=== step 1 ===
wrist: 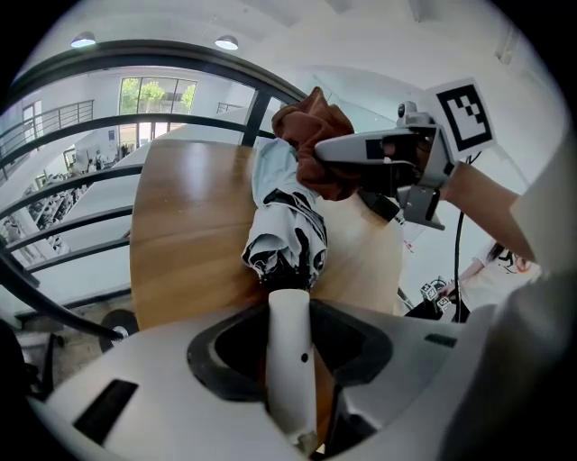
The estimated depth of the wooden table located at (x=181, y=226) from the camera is 0.127 meters.
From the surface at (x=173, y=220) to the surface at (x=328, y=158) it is 0.186 meters.
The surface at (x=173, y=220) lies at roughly 0.126 meters from the camera.
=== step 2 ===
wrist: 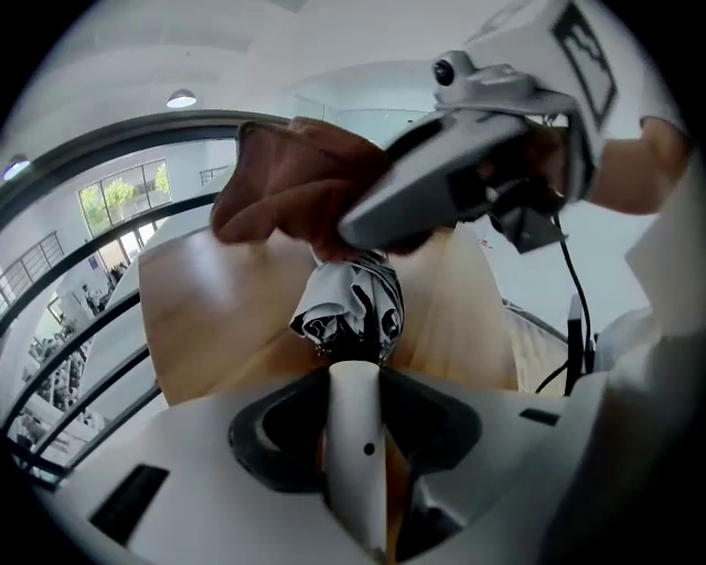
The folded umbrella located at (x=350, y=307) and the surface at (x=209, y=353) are 0.127 meters apart.
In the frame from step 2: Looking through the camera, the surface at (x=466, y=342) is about 0.155 meters away.
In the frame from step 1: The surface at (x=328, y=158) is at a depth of 0.136 meters.
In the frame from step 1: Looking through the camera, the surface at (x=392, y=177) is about 0.149 meters away.
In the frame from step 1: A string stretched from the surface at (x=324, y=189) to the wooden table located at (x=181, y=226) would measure 0.168 meters.
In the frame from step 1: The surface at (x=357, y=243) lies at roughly 0.270 meters from the camera.
